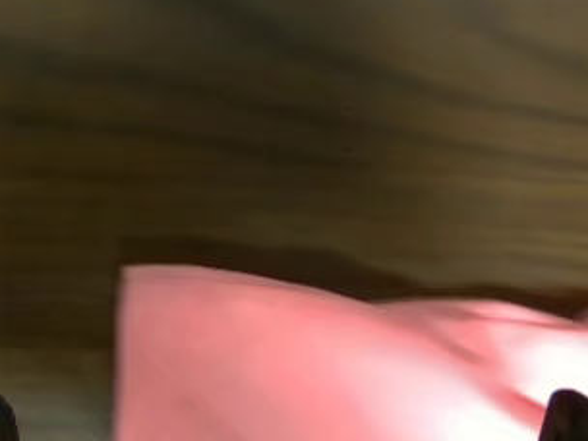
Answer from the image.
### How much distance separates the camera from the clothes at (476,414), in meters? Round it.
Around 0.18 m.

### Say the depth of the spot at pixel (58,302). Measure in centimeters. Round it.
Around 16 cm.

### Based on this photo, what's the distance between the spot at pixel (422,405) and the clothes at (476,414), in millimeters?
Around 16 mm.

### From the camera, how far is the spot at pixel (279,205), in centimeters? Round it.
Around 17 cm.

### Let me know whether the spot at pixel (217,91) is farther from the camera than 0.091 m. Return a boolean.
True

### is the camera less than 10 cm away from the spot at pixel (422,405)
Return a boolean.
False

